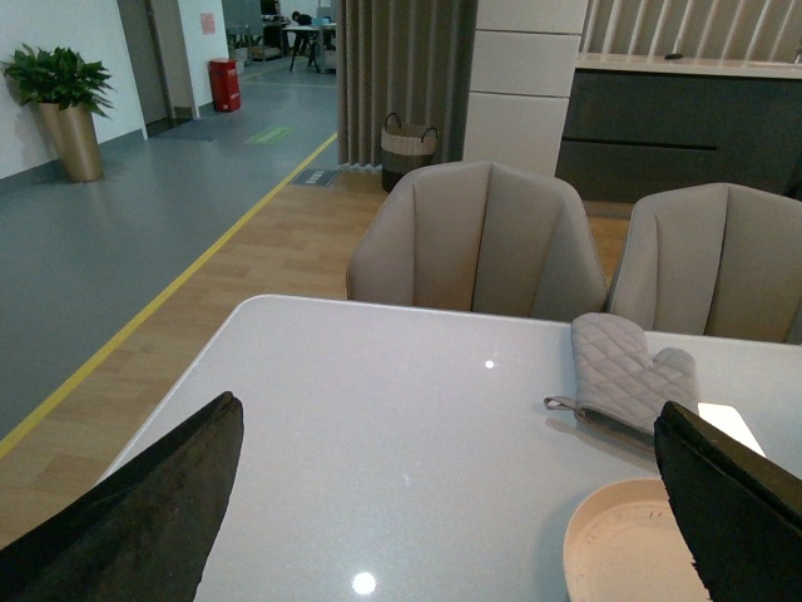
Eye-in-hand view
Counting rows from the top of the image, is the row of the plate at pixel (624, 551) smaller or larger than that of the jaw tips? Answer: Larger.
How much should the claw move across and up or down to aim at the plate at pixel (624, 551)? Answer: Right by 7.5 inches; down by 13.2 inches.
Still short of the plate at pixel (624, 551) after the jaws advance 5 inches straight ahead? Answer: Yep.
